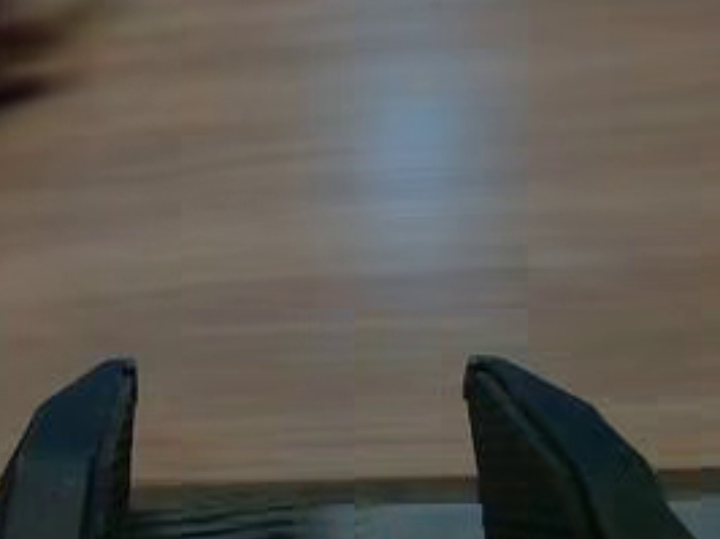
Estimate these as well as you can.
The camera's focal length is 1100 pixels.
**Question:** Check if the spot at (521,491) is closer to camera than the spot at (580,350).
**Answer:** Yep

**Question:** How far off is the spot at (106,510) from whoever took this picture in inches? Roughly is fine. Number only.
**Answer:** 3

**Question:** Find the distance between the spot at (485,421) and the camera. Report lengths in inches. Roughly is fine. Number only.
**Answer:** 4

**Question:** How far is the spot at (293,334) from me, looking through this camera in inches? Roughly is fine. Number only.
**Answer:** 11

